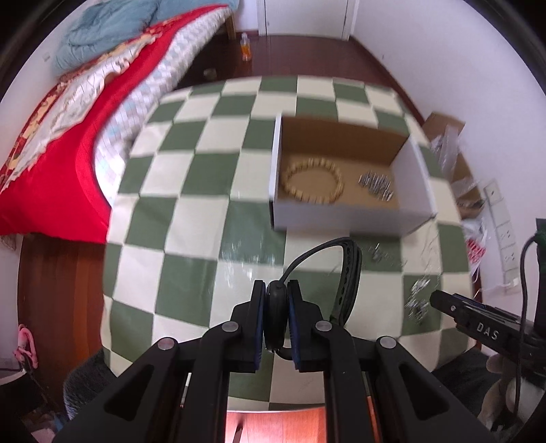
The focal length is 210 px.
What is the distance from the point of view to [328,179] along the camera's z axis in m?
0.27

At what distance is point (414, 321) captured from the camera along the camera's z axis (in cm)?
20.3

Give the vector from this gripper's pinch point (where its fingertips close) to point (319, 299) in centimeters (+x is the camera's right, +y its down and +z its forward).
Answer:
(5.0, 4.1, 8.9)

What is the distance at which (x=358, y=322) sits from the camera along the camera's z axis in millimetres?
208

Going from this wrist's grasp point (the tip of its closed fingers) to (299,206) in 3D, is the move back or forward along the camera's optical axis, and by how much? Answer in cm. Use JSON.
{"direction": "forward", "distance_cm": 5.8}

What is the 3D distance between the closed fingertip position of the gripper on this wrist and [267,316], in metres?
0.03

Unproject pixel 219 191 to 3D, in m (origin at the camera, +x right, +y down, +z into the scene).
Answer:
(-0.073, -0.052, 0.267)

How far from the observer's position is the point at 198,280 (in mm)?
228

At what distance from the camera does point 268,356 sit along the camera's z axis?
0.20m

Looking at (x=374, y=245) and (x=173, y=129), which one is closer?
(x=374, y=245)

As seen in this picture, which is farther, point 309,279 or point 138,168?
point 138,168

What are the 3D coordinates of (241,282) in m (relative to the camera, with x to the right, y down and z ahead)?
(-0.037, 0.058, 0.227)

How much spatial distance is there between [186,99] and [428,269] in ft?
1.73

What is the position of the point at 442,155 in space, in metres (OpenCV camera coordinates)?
(0.725, -0.325, 0.639)

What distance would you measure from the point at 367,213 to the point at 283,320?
13.7 cm

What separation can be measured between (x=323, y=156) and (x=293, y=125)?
68mm

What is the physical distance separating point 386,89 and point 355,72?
116.2cm

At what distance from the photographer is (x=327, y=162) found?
27.6 centimetres

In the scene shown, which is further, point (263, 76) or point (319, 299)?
point (263, 76)

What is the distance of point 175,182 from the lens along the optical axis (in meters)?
0.27

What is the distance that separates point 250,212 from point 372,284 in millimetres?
171

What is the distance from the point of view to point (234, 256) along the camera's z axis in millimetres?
237

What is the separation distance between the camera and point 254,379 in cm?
18.8

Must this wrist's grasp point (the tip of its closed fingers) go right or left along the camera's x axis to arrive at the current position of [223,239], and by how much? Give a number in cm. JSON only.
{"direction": "left", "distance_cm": 6.0}

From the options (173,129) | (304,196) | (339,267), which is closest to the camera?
(339,267)

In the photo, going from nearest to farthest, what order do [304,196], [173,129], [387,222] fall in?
[387,222]
[304,196]
[173,129]

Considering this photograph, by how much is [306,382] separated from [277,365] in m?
0.04
